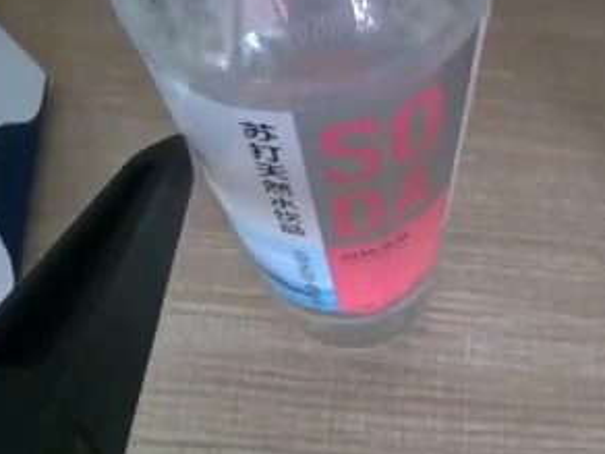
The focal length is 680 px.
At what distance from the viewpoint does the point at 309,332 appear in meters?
0.206

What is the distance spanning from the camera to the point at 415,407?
19.5 cm

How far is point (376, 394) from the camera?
0.647ft

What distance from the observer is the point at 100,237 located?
98 millimetres

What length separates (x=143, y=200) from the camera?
0.104m

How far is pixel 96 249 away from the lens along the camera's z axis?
0.318 ft

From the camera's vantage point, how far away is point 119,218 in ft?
0.332
